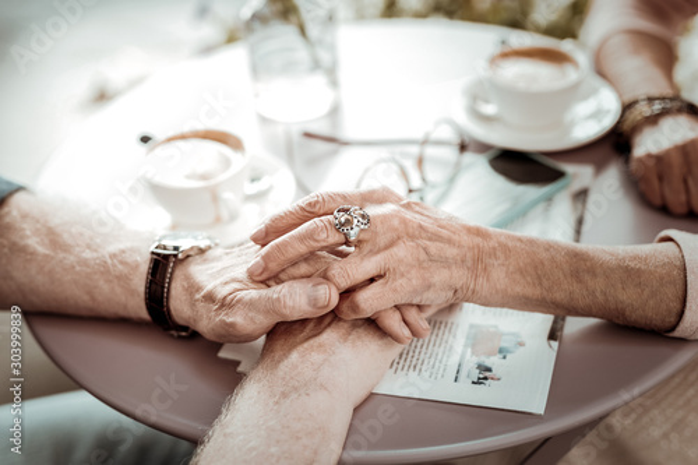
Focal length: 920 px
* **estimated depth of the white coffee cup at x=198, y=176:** 29.9 inches
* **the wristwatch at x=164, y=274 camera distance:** 28.1 inches
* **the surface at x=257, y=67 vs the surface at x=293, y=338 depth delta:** 11.2 inches
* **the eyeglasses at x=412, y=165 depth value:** 33.5 inches
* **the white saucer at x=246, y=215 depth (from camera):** 30.9 inches
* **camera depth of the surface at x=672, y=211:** 30.5 inches
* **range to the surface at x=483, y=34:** 40.8 inches
